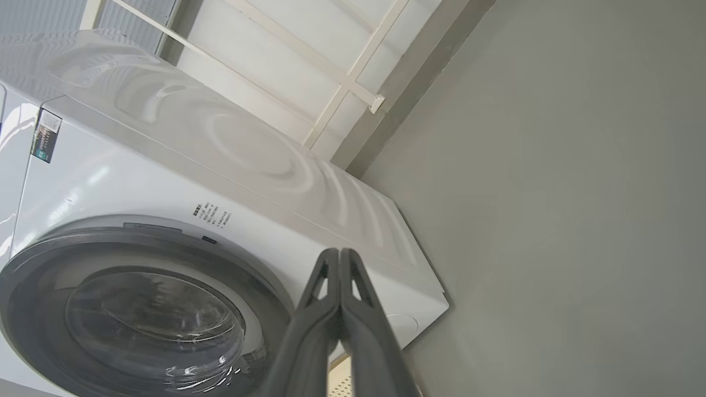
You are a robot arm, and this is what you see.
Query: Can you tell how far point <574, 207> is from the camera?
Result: 510 mm.
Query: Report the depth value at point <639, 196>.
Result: 439 mm.
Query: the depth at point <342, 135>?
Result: 1330 mm.
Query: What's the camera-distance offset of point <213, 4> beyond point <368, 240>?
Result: 441 mm.
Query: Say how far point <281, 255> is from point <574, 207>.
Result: 448 mm.
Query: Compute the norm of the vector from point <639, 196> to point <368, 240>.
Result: 384 mm.
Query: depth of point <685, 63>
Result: 464 mm.
